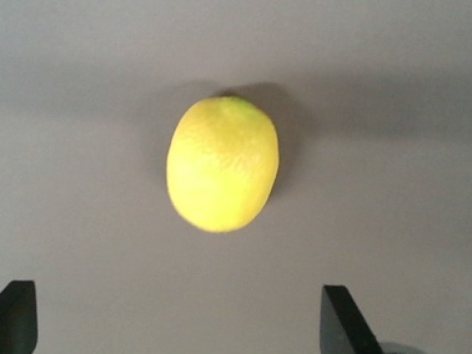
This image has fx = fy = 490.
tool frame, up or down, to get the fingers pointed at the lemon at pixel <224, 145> Move up.
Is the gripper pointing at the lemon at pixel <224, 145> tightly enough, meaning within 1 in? No
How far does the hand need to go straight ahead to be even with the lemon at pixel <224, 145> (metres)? About 0.089 m, forward only.
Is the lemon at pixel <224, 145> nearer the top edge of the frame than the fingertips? Yes.
